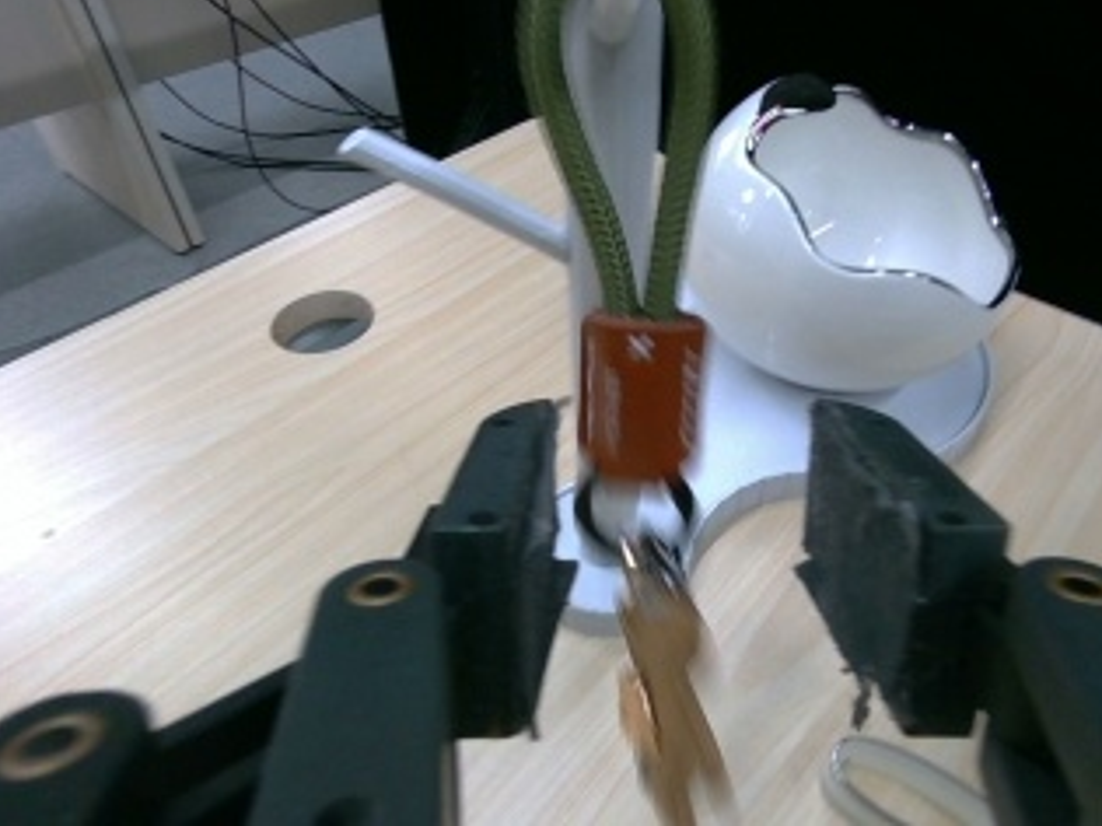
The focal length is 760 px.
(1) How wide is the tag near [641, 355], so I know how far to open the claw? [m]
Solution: 0.021
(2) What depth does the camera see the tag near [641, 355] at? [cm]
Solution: 13.9
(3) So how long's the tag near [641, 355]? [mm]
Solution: 30
